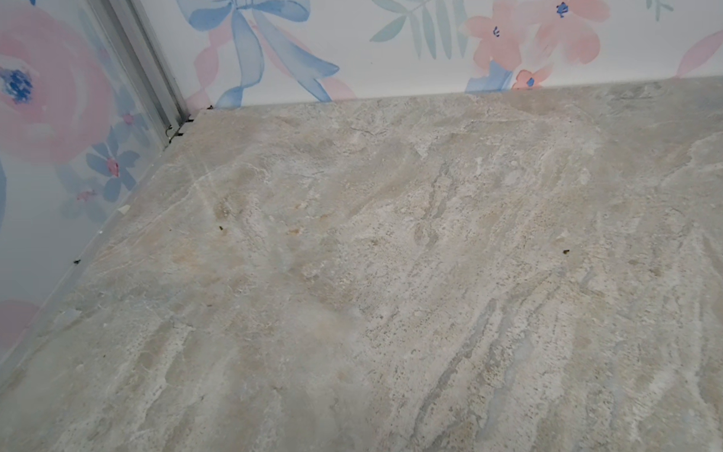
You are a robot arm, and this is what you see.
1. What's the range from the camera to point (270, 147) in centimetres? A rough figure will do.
41
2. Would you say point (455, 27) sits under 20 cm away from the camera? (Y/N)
N
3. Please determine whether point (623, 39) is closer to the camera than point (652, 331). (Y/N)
N
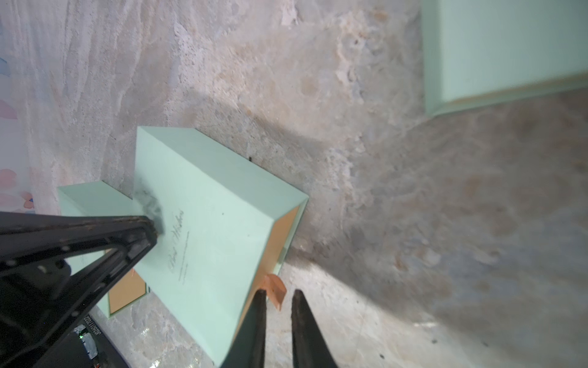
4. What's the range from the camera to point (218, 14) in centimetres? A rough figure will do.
12
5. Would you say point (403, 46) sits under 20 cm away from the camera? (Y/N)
Y
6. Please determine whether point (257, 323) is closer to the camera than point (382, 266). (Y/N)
Y
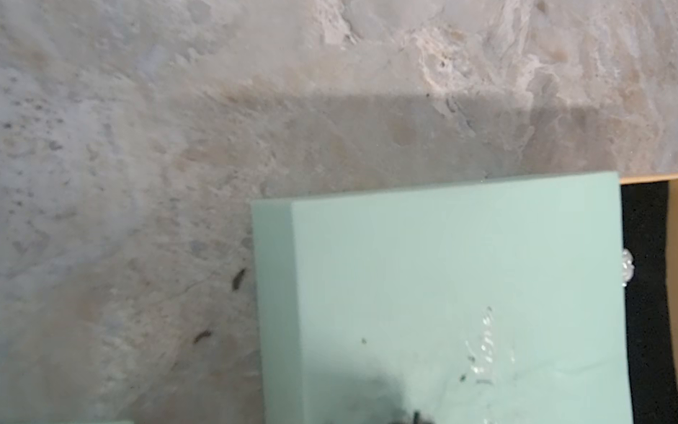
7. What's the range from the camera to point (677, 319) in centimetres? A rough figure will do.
15
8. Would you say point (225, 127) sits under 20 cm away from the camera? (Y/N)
Y
